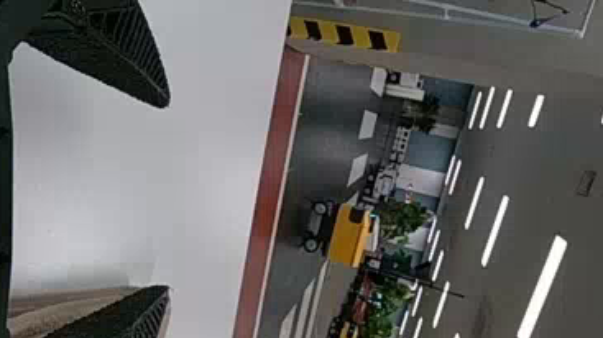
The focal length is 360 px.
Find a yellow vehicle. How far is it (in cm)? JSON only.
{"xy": [352, 225], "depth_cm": 436.0}
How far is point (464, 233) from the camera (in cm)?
864.9
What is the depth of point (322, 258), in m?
6.235
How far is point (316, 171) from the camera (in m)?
4.507
